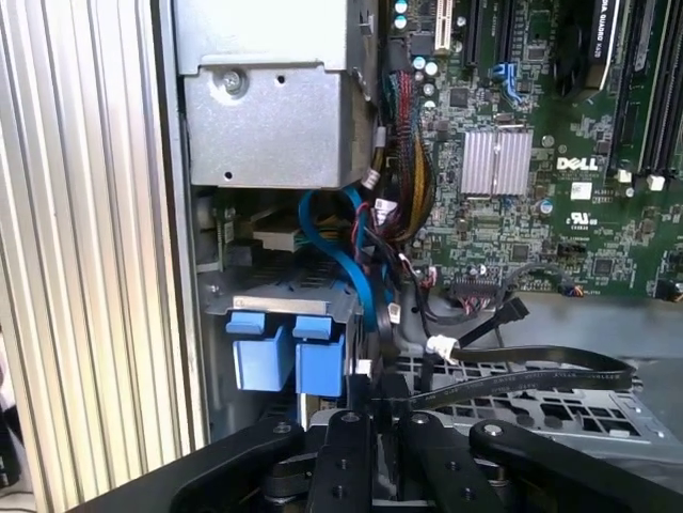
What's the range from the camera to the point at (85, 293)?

39.1 centimetres

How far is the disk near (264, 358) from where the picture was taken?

19.9 centimetres

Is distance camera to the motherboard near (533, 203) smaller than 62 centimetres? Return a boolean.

true

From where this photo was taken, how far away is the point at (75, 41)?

33.4 centimetres

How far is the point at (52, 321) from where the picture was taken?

40.4 centimetres

